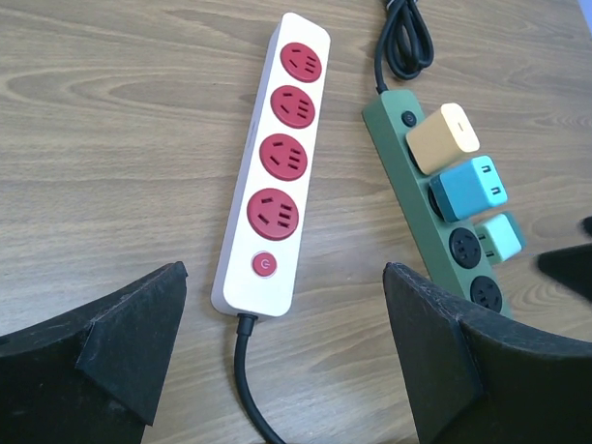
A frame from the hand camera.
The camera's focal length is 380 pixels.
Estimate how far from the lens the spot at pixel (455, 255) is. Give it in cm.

31.4 cm.

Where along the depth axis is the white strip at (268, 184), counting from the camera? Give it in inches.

10.2 in.

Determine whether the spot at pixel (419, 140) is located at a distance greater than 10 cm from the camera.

Yes.

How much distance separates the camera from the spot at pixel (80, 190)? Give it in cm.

23.3 cm.

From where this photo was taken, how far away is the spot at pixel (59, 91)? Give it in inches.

9.7 in.

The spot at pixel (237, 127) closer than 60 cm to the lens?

Yes.

